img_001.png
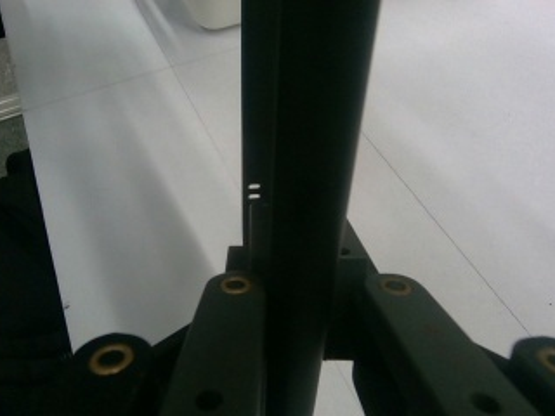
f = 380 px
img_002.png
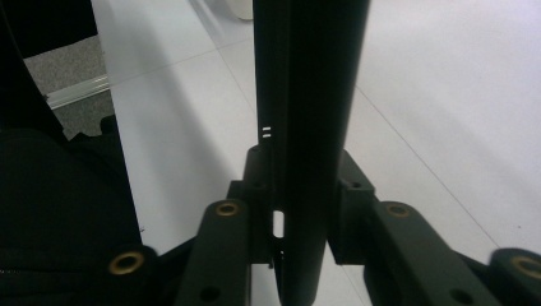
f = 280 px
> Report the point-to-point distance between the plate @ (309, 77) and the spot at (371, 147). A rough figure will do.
7 inches.
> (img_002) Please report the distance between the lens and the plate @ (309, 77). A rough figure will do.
2 inches.
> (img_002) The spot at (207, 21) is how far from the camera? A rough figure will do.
12 inches.
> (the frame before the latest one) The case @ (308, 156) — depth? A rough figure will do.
2 inches.
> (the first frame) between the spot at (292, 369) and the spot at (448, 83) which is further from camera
The spot at (448, 83).
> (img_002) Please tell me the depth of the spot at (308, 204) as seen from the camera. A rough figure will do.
3 inches.
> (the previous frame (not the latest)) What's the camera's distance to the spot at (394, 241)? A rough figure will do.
8 inches.
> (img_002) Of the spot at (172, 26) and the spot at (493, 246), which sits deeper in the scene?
The spot at (172, 26).
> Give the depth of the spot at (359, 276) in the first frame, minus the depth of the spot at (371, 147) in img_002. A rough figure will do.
-5 inches.
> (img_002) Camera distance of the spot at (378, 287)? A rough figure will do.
3 inches.
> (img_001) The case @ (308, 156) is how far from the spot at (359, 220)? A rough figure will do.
6 inches.
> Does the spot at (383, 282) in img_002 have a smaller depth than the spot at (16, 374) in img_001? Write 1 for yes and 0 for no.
1
